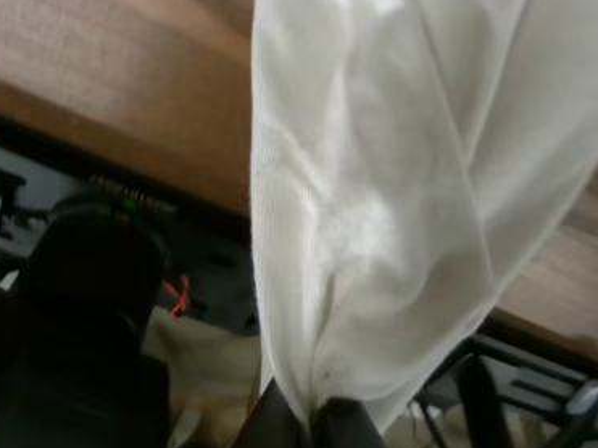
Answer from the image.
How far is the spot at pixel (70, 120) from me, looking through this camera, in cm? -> 26.3 cm
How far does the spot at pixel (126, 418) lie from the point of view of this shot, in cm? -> 17.4 cm
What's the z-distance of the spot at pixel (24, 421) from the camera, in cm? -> 15.9 cm
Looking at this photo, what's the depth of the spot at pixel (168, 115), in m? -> 0.259 m
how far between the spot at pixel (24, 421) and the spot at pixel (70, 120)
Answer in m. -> 0.156 m
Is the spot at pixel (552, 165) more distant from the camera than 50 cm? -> No
